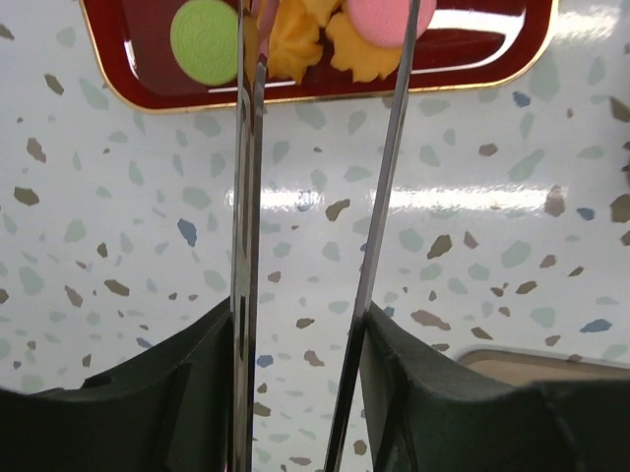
In gripper-forward terms, how far away is the green cookie @ <204, 27> from the tips, in inches? 5.7in.
Robot hand: nearer to the pink cookie @ <379, 20> or to the red tray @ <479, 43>? The pink cookie.
need to line the fingers up with the green cookie @ <204, 27>, which way, left or right? Left.
